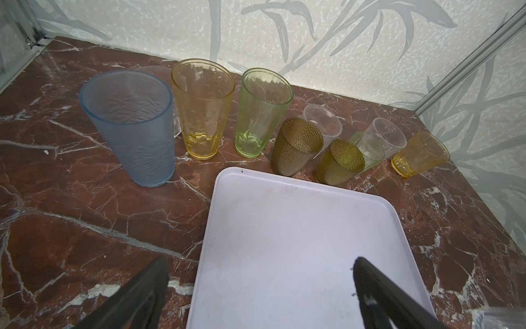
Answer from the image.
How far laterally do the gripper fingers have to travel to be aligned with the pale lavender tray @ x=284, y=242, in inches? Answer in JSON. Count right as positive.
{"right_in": 1.5}
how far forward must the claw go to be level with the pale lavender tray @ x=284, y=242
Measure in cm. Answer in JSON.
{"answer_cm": 15.2}
